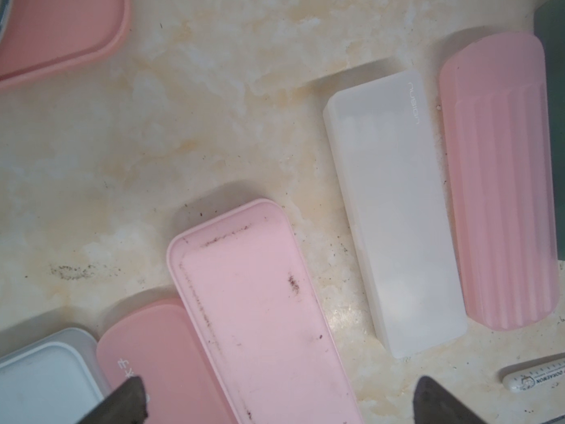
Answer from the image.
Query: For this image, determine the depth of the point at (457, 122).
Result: roughly 22.5 cm
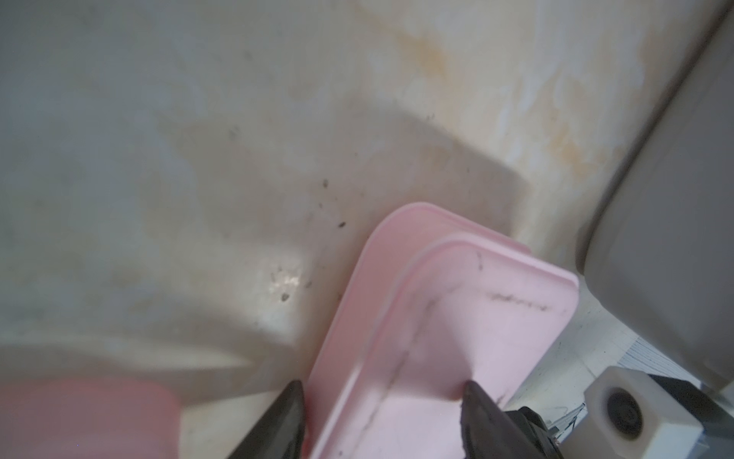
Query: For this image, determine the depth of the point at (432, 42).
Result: roughly 6.4 cm
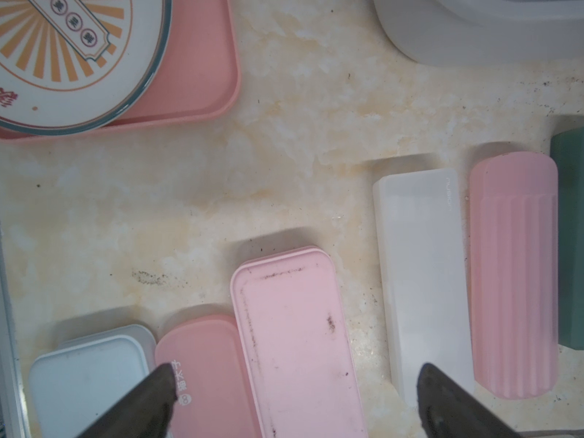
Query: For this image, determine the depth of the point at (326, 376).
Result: roughly 20.4 cm
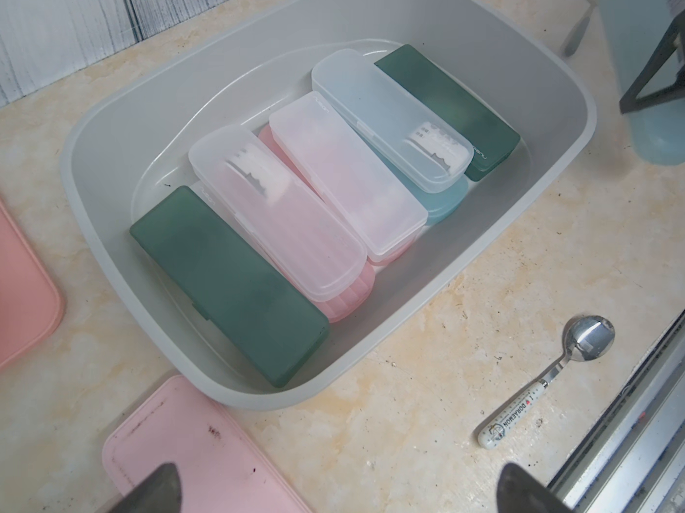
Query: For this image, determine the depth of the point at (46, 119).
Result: roughly 40.2 cm
